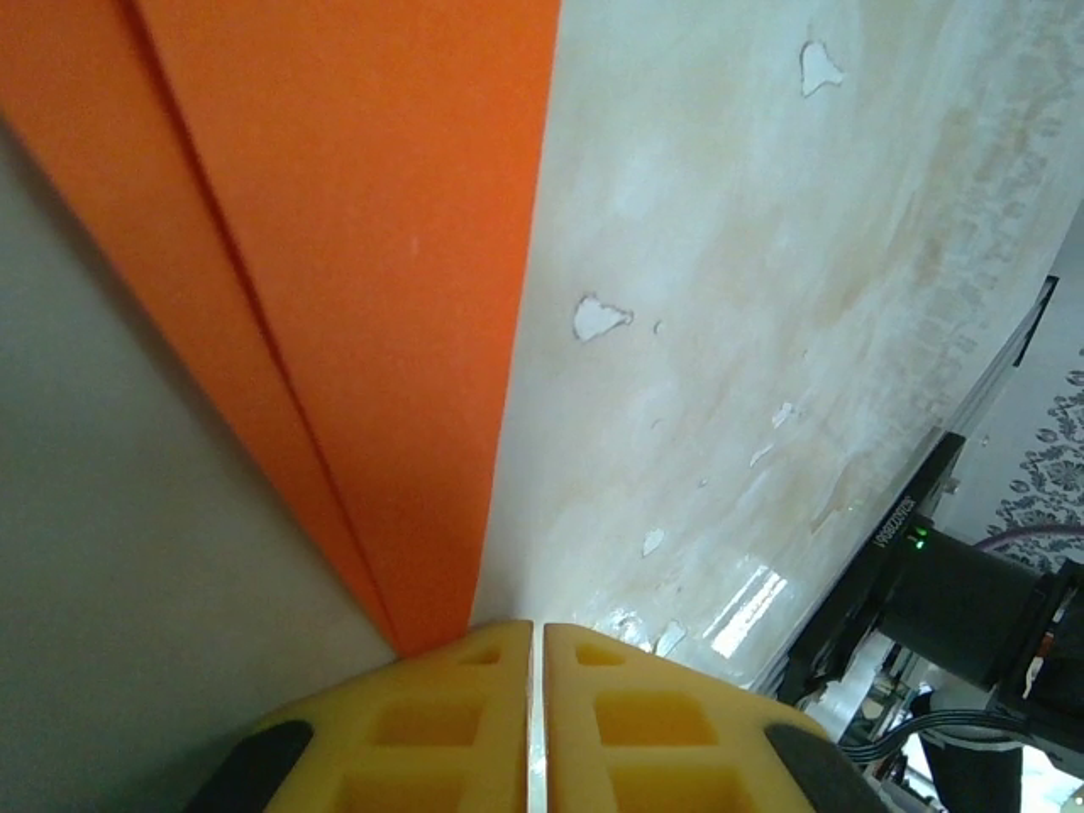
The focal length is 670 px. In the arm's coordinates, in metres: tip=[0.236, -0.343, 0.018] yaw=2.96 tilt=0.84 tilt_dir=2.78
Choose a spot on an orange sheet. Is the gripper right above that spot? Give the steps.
Orange sheet: pixel (366, 134)
Spot straight below the gripper: (514, 638)
Gap right in the image: about -0.016 m
Gap up in the image: about 0.071 m
Image right, in the arm's axes = (cos(yaw), sin(yaw)) = (cos(2.96), sin(2.96)) = (-0.984, 0.181)
Image up, in the arm's axes = (-sin(yaw), cos(yaw)) = (-0.181, -0.984)
Move = gap right * image right + gap up * image up = -0.016 * (-0.984, 0.181) + 0.071 * (-0.181, -0.984) = (0.003, -0.073) m
Target = tip + move = (0.236, -0.343) + (0.003, -0.073) = (0.239, -0.416) m
Distance to move = sqrt(0.003^2 + (-0.073)^2) = 0.073 m
Lined up (within 0.02 m)? 0.073 >= 0.02, so no
